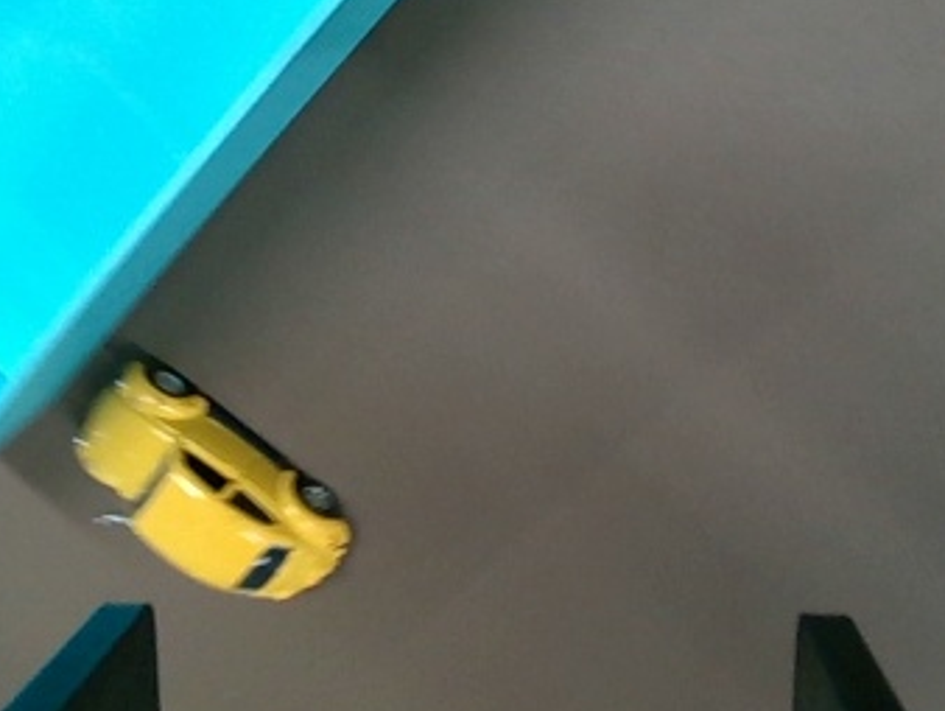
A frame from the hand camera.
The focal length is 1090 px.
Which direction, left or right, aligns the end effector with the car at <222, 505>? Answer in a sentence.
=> Compared with the jaws, the car at <222, 505> is off to the left.
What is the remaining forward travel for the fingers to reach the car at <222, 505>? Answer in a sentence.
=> The along-axis distance from the fingertips to the car at <222, 505> works out to 0.216 m.
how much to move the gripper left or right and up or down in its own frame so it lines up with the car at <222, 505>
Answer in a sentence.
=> The sideways and vertical offset from the gripper's axis to the car at <222, 505> is 0.105 m left and 0.042 m down.
